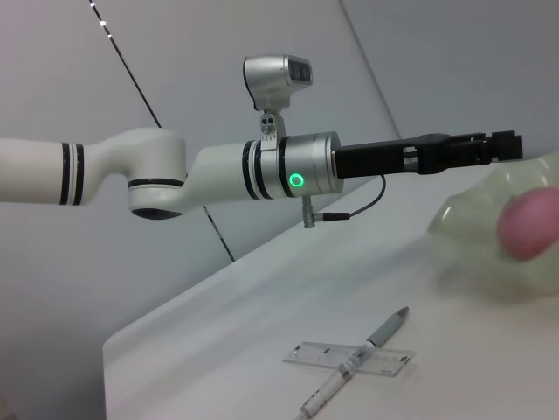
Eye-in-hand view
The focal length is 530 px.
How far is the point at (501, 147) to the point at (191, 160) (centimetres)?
About 55.3 centimetres
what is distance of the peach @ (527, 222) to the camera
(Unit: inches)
About 16.5 inches
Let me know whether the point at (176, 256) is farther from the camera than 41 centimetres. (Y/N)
Y
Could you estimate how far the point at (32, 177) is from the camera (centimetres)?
About 48.1 centimetres
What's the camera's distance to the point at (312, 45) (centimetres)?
About 89.8 centimetres
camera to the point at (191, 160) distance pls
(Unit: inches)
About 34.4 inches
